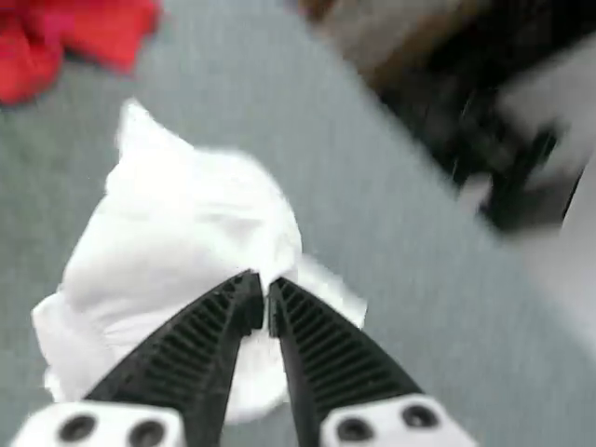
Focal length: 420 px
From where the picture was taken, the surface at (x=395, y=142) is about 0.45 m away.
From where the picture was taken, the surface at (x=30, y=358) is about 0.28 m away.
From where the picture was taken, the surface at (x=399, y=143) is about 0.45 m away.
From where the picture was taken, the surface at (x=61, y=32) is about 0.34 m away.
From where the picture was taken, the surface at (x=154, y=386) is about 0.08 m away.
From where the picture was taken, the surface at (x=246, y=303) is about 0.12 m away.
